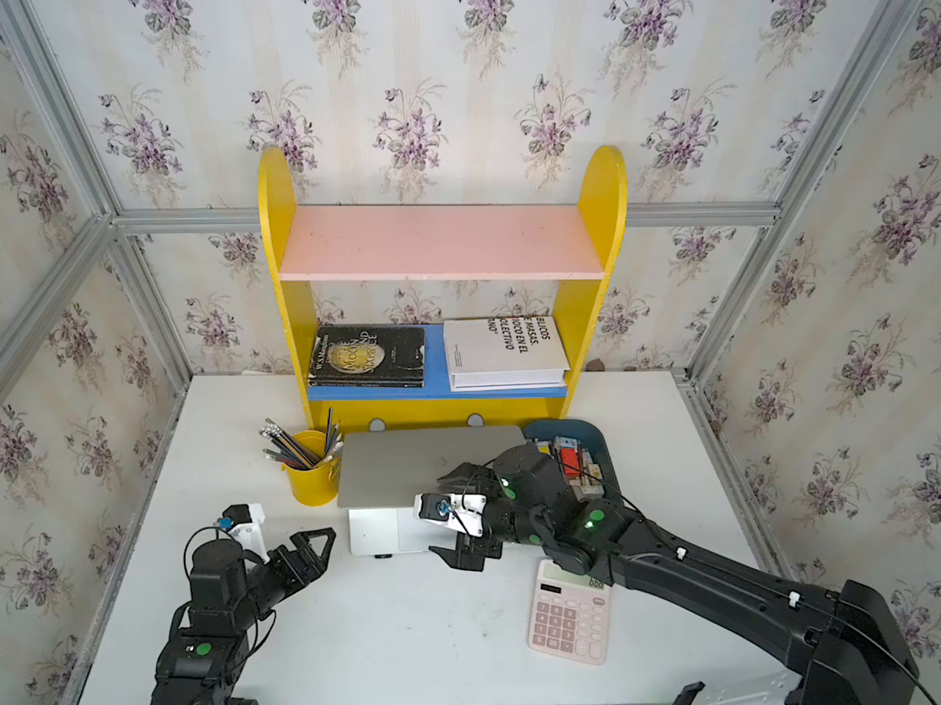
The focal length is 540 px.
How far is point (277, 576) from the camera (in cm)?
71.2
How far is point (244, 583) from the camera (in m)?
0.643
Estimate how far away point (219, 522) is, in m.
0.725
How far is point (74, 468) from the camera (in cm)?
89.1
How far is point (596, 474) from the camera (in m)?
1.030
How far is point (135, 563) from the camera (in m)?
0.936
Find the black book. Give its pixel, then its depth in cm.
(393, 357), 103.6 cm
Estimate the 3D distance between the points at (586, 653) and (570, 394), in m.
0.447
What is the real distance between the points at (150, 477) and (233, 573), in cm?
59.1
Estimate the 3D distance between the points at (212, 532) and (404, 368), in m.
0.464
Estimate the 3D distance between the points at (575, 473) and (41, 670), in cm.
93.1
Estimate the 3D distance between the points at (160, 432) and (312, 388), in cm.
41.0
